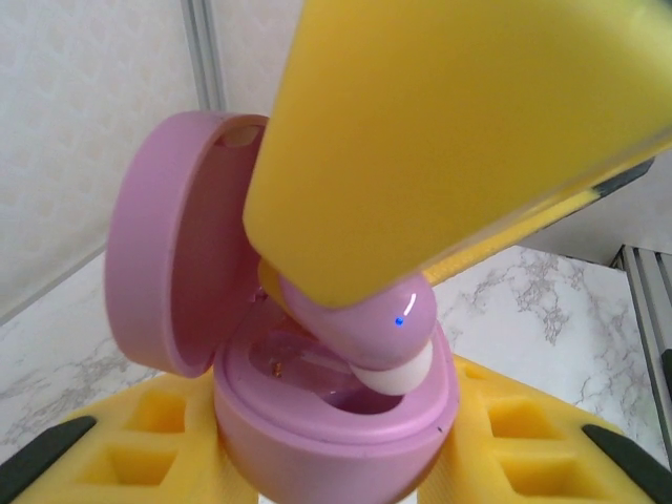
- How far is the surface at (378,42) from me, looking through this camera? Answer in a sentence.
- The surface at (378,42) is at a depth of 3.2 centimetres.
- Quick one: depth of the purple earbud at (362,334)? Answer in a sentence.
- The z-distance from the camera to the purple earbud at (362,334) is 4.4 centimetres.
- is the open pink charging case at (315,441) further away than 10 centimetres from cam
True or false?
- False.
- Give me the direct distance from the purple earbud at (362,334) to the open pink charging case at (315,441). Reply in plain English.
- Straight-line distance, the purple earbud at (362,334) to the open pink charging case at (315,441): 1.6 centimetres.
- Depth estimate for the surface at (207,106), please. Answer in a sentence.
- Looking through the camera, the surface at (207,106) is about 75.2 centimetres away.
